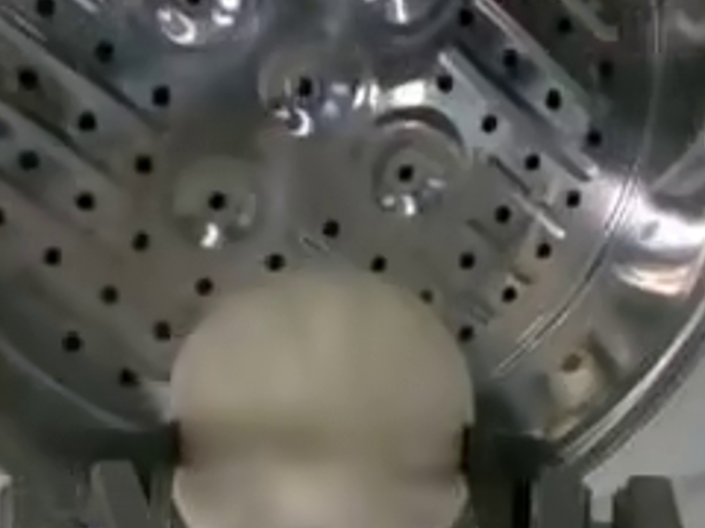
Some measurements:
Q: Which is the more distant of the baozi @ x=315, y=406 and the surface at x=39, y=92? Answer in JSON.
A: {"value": "surface at x=39, y=92"}
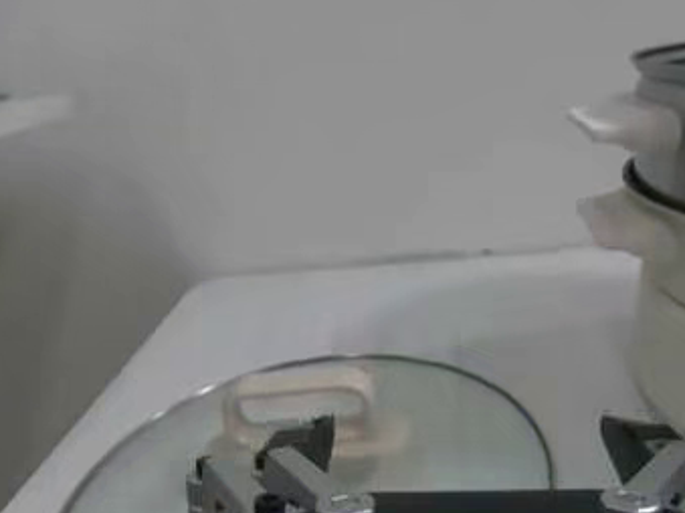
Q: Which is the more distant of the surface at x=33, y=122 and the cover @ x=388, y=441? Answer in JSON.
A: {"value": "surface at x=33, y=122"}
